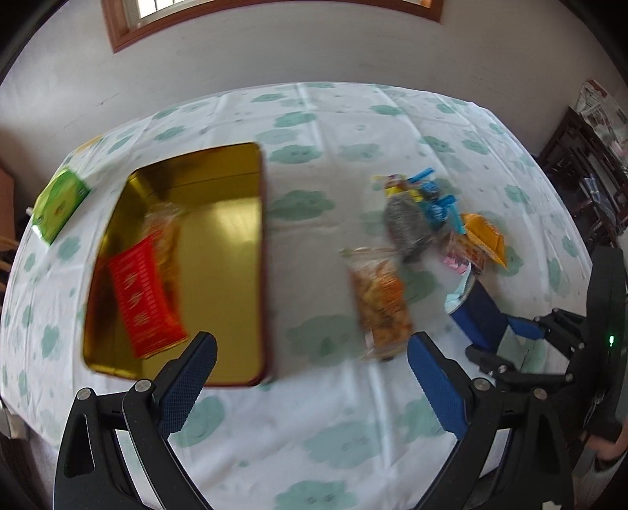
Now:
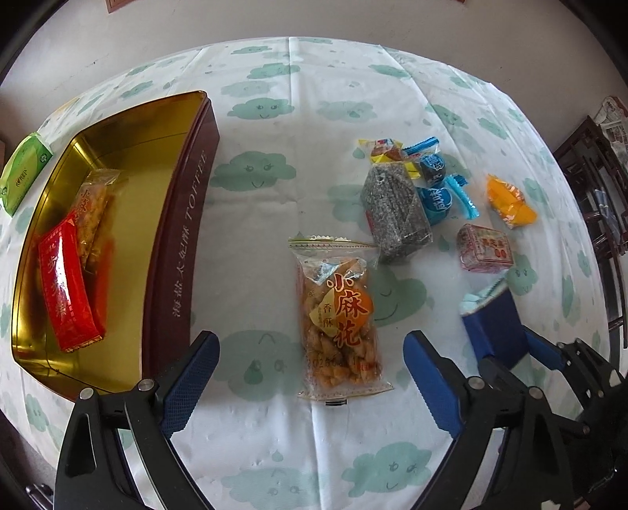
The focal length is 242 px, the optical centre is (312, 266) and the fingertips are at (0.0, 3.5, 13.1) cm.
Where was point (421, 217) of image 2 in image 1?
[426, 226]
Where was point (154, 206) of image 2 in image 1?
[221, 233]
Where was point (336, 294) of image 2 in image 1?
[379, 281]
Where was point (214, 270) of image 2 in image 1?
[288, 278]
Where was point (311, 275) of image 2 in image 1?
[359, 273]
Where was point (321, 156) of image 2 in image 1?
[350, 191]
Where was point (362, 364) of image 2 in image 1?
[401, 326]
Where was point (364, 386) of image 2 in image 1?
[405, 342]
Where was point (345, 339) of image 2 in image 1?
[388, 310]
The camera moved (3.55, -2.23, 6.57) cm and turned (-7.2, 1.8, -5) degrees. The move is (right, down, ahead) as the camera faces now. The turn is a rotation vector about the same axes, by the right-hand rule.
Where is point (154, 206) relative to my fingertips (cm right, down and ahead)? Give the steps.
In image 1: (221, 233)
Lens distortion: too large to triangulate
Depth: about 16.2 cm
Right of the camera: about -12.9 cm
Down from the camera: about -4.9 cm
From the fingertips = (right, down, depth) - fingertips = (-12.9, -4.9, 16.2) - (0.0, 3.5, 13.1) = (-12.9, -8.4, 3.1) cm
Would closing now pinch that exact spot? no
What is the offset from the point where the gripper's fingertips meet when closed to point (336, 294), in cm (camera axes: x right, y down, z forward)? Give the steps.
In image 1: (379, 281)
Lens distortion: small
With the camera's turn undone = (379, 281) rotated by (7.2, -1.8, 5) degrees = (371, 256)
Parallax in y = 256 - 294 = -38 px
Pixels from centre = 256 - 266 = -10 px
Depth = (focal length * move down - pixels from centre * move ahead) / parallax = (242 * (-2.23) - (-10) * 6.57) / (-38) = (-539.66 - (-65.7)) / (-38) = -473.96 / (-38) = 12.5 cm
Right of the camera = (x - centre x) * depth / focal length = (336 - 312) * 12.5 / 242 = 1.2 cm
Down from the camera = (y - centre y) * depth / focal length = (294 - 266) * 12.5 / 242 = 1.4 cm
From the fingertips = (right, down, depth) - fingertips = (1.2, 1.4, 12.5) - (0.0, 3.5, 13.1) = (1.2, -2.1, -0.6) cm
Would closing now pinch that exact spot? no
